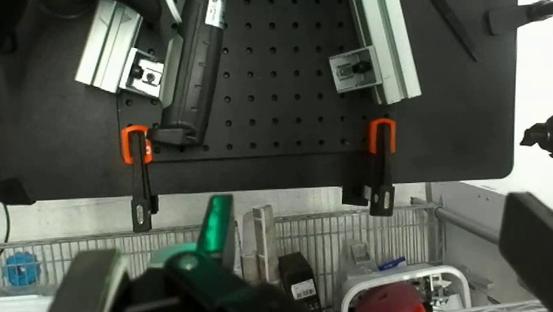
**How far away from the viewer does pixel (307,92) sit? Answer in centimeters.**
Roughly 53.7 cm

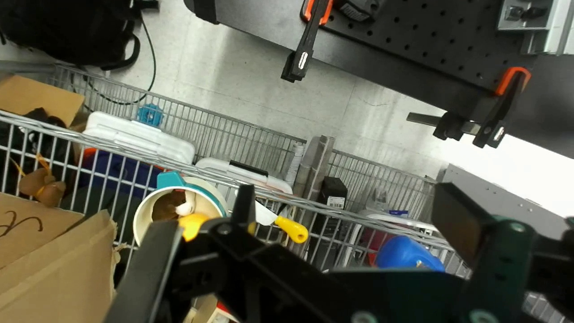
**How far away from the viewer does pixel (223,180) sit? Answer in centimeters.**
Roughly 49.4 cm

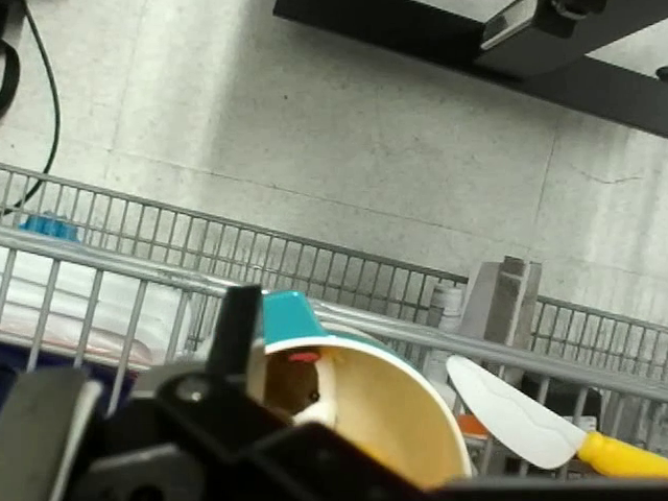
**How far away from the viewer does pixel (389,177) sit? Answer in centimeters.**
Roughly 108.4 cm

